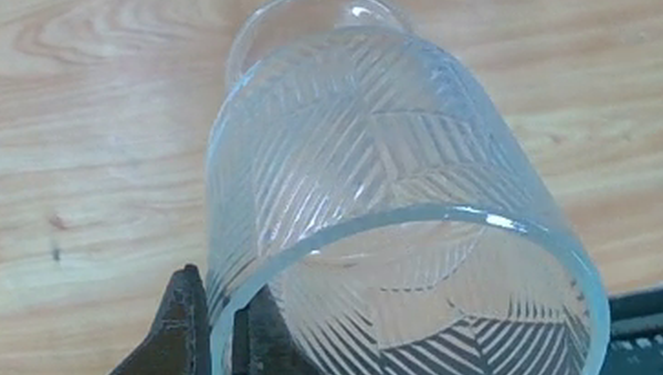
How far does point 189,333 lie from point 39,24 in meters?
0.249

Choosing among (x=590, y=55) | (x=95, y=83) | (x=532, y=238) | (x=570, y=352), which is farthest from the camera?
(x=590, y=55)

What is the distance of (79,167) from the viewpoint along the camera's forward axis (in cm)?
33.6

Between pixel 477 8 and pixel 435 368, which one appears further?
pixel 477 8

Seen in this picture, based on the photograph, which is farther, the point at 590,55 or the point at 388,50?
the point at 590,55

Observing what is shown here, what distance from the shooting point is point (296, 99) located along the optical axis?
0.493 feet

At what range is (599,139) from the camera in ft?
1.194

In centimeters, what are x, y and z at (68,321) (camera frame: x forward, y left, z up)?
(35.5, 12.3, -6.2)

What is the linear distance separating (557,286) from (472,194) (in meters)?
0.033

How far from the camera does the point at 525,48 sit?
1.141 ft

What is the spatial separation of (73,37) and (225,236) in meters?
0.219

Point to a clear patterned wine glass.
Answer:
(382, 236)

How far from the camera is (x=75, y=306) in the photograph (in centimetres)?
35.3

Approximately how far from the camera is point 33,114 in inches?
12.87

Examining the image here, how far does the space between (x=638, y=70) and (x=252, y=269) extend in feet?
0.922

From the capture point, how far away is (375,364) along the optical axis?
0.162 meters

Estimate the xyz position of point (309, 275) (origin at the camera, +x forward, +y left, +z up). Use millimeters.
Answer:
(171, 5, -19)

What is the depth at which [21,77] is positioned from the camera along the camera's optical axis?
12.68 inches
